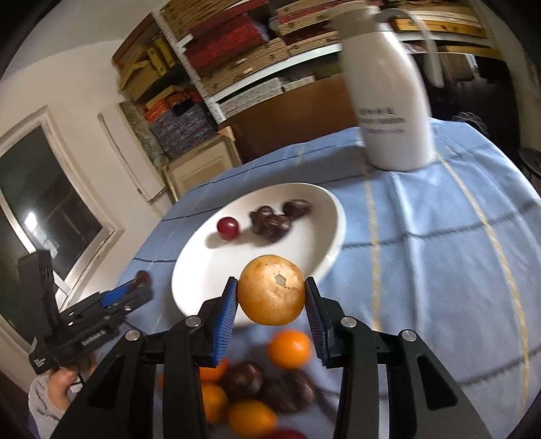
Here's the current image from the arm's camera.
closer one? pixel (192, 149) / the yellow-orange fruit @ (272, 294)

The yellow-orange fruit @ (272, 294).

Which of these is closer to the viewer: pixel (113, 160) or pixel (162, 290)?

Pixel (162, 290).

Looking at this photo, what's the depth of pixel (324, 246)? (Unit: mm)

Around 228 mm.

